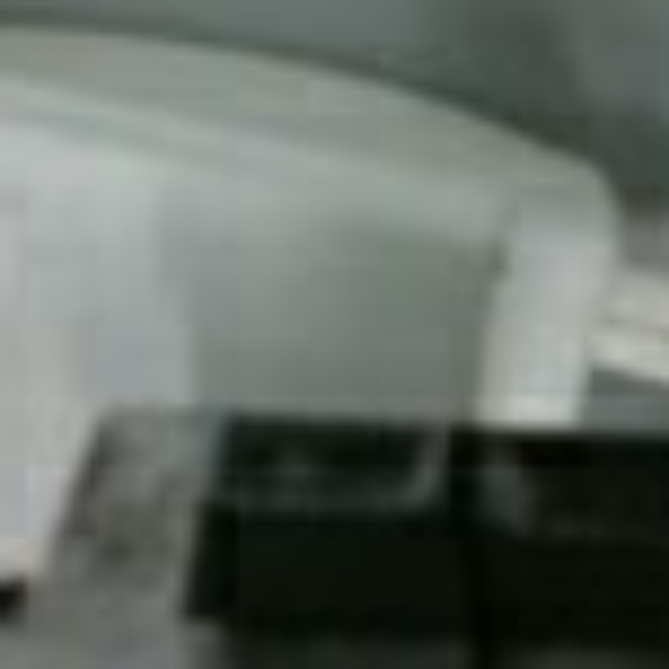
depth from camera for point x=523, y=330 7.6 centimeters
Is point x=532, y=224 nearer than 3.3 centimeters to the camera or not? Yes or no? no
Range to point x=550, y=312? 7.7 centimeters
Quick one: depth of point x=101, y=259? 6.5 centimeters
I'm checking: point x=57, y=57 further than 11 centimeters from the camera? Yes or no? no
